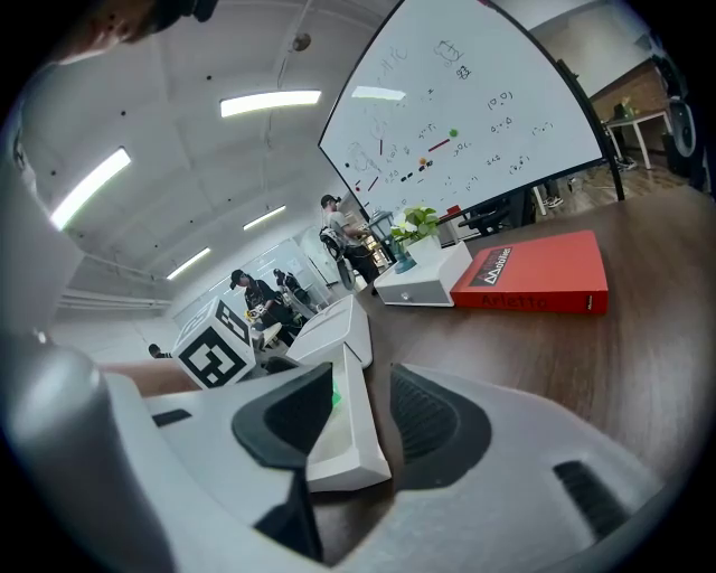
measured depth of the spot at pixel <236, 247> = 4.33 meters
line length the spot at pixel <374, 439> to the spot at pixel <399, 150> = 0.97 meters
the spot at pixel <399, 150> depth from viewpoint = 0.67 meters
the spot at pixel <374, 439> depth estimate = 0.16 meters
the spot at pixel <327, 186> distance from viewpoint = 4.27 meters
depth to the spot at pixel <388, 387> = 0.24 meters
